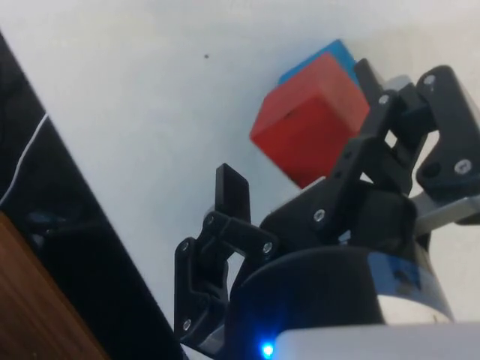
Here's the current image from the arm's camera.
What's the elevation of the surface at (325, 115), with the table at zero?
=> 10.6cm.
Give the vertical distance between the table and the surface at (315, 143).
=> 10.4cm.
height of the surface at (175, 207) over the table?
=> 0.0cm.
